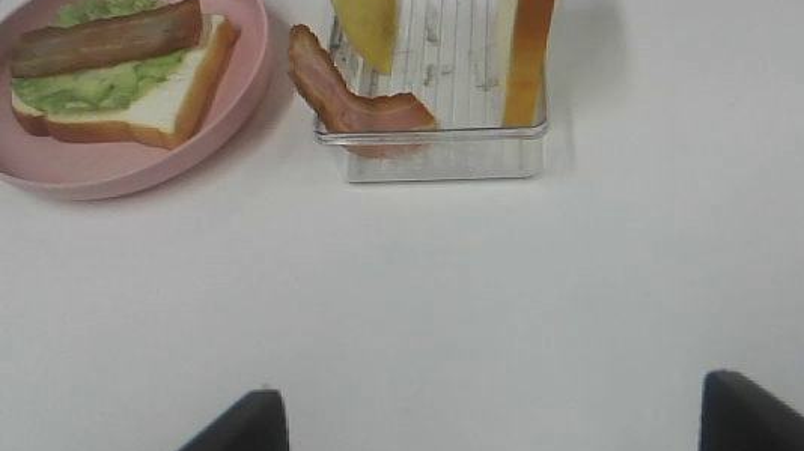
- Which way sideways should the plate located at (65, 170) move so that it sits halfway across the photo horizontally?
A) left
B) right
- B
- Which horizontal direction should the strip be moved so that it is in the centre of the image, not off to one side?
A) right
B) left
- A
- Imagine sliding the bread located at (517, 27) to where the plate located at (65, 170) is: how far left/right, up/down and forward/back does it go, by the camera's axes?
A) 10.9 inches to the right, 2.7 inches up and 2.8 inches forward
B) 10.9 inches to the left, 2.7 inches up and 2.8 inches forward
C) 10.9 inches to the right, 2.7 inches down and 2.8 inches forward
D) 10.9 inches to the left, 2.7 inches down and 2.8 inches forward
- D
